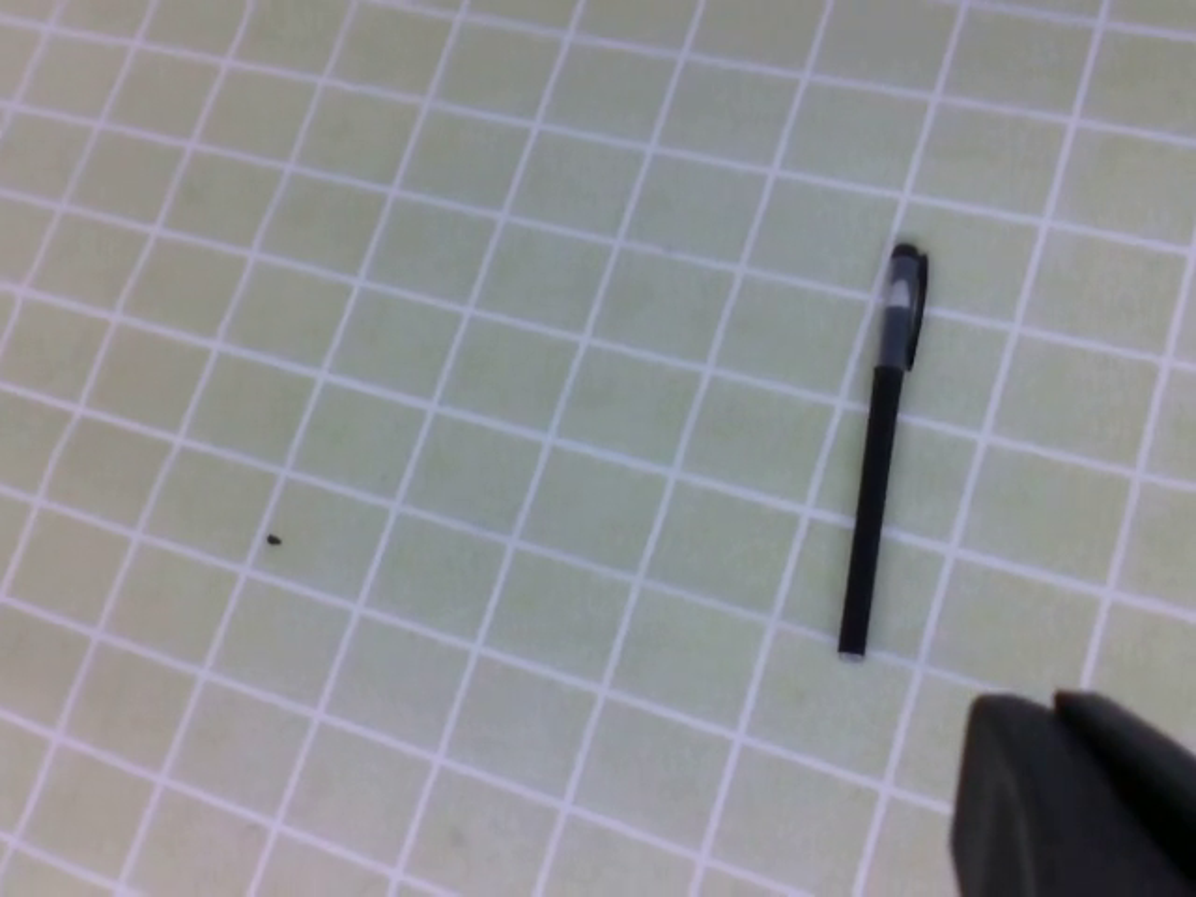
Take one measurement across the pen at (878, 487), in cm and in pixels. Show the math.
Real size ≈ 14.6 cm
Opposite edges: (856, 659), (911, 246)
Size in the image = √((911 - 856)² + (659 - 246)²) = 417 px
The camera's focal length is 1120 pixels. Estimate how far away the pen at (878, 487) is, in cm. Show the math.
Distance = focal length · real size / size in the image = 1120 · 14.6 / 417 = 39.2 cm
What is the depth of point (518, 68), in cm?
44.7
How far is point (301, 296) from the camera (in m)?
0.442
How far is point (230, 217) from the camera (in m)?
0.457
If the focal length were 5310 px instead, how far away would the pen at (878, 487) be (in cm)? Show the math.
Distance = focal length · real size / size in the image = 5310 · 14.6 / 417 = 185.9 cm
